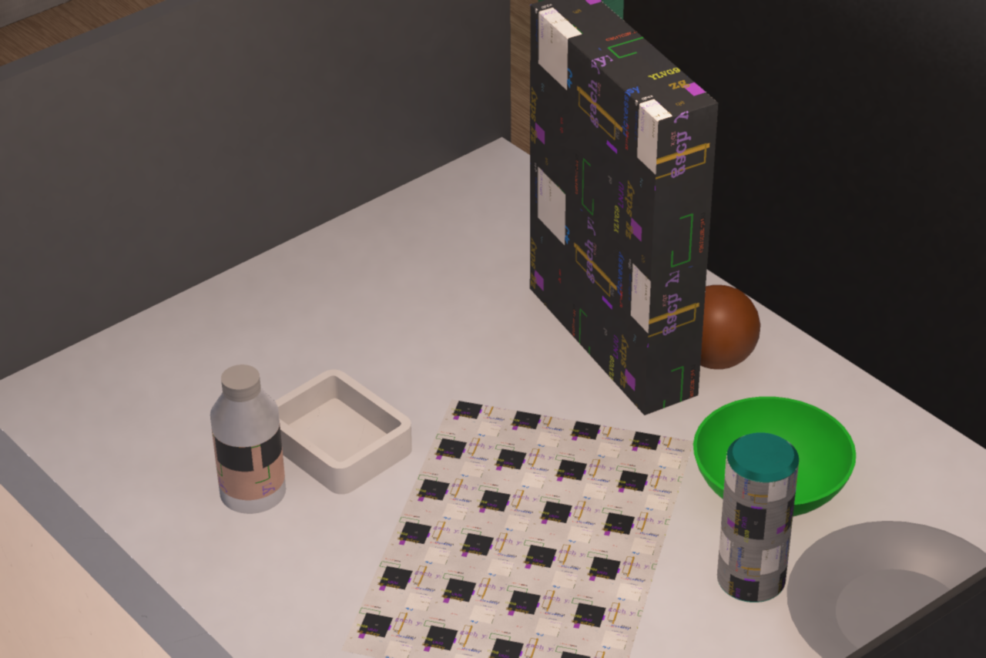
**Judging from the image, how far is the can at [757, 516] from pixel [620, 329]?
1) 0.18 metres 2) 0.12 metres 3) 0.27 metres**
3) 0.27 metres

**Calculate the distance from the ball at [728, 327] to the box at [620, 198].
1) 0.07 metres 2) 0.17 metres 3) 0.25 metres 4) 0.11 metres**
2) 0.17 metres

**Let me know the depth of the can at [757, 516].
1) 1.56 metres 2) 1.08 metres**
1) 1.56 metres

